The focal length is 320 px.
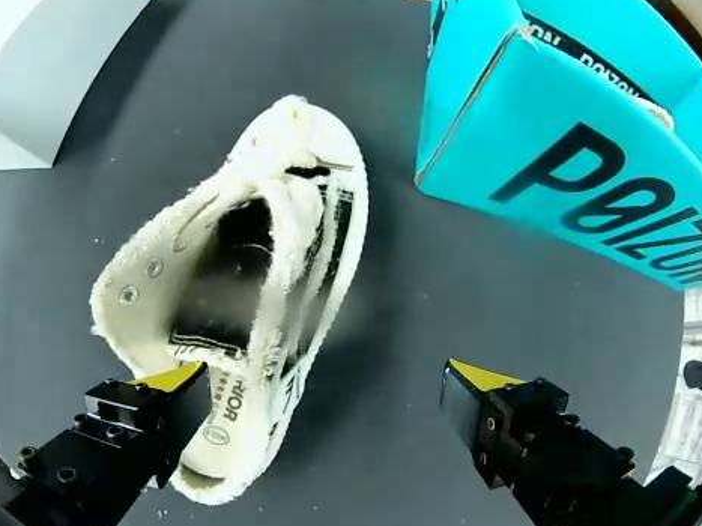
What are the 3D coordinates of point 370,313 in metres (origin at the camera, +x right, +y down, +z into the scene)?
(0.013, 0.034, 0.211)

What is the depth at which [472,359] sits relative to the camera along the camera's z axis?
210 mm

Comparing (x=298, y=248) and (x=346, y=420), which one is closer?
(x=298, y=248)

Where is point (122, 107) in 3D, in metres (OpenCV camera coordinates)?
(-0.227, -0.157, 0.230)

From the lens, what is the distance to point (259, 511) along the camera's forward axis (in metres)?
0.178

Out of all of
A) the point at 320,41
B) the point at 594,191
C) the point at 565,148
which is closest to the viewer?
the point at 565,148

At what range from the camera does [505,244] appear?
8.92 inches

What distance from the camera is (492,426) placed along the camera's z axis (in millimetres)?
69

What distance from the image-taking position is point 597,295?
225mm

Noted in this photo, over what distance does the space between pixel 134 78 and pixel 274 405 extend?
1.119 feet

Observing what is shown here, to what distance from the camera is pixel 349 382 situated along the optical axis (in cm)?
20.2

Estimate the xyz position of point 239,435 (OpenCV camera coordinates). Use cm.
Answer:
(-6.5, 10.5, 16.3)

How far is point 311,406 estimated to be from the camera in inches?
7.78

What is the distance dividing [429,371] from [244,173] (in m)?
0.171

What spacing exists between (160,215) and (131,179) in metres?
0.144

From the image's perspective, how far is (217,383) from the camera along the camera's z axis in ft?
0.556

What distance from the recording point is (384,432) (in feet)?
0.647

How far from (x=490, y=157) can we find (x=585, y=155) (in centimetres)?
5.6

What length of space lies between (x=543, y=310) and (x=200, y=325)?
24.3 centimetres

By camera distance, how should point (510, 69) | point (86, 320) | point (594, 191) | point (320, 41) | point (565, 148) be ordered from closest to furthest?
point (510, 69)
point (565, 148)
point (594, 191)
point (86, 320)
point (320, 41)

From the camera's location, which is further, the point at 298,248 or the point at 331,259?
the point at 331,259

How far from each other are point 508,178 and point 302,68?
0.200 metres

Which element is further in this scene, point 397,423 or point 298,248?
point 397,423
